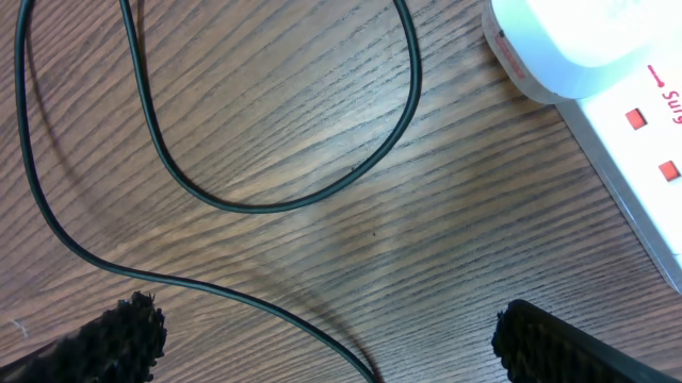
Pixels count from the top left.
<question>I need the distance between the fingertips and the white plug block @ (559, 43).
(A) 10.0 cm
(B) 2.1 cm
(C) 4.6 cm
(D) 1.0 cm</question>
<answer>(A) 10.0 cm</answer>
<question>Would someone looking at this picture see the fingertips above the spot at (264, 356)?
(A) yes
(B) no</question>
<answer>(A) yes</answer>
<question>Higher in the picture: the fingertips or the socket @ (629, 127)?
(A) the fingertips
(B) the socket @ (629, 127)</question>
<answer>(B) the socket @ (629, 127)</answer>
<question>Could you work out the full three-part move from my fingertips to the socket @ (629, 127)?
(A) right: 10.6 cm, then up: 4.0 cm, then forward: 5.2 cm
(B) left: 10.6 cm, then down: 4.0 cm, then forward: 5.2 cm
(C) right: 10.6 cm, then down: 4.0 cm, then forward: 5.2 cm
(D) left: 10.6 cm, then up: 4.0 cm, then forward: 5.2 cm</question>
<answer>(A) right: 10.6 cm, then up: 4.0 cm, then forward: 5.2 cm</answer>
